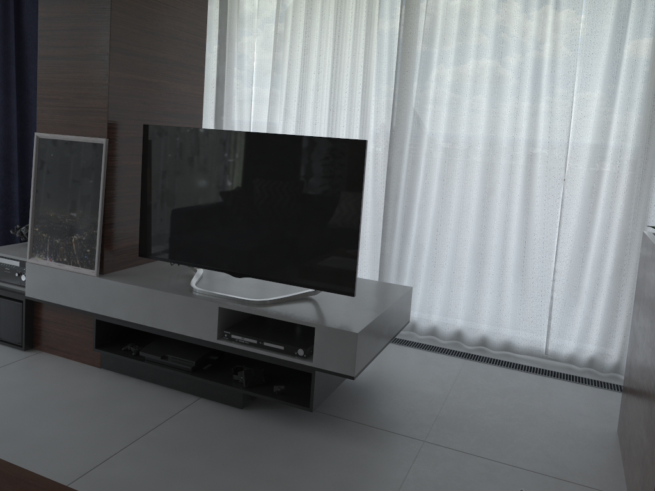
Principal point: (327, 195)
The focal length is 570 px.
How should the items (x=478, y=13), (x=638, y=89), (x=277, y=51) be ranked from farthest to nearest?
(x=277, y=51)
(x=478, y=13)
(x=638, y=89)

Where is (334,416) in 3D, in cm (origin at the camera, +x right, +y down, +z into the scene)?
(3, 103, 264)

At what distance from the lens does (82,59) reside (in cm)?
287

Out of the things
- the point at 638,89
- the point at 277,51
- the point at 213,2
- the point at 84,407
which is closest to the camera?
the point at 84,407

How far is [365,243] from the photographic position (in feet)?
13.0

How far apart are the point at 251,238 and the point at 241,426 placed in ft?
2.77

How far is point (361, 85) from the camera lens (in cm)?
390

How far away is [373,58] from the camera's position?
12.6 feet

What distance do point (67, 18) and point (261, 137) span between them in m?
1.22

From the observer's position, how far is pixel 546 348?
3.48 m

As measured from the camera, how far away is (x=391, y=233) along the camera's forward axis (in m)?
3.85

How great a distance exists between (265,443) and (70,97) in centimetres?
196

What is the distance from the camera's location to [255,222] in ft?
8.88

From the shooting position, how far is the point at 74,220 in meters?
2.93

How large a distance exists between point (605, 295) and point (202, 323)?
7.73 feet

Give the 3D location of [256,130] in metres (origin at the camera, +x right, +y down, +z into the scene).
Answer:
(-0.53, -0.49, 4.22)

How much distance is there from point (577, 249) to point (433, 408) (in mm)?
1346

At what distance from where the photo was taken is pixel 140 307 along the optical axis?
2.76m

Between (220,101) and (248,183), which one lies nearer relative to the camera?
(248,183)

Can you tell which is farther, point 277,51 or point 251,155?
point 277,51

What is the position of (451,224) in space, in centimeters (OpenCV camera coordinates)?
(81, 19, 368)

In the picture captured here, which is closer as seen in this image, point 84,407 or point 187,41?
point 84,407

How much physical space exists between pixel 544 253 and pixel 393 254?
0.96 meters
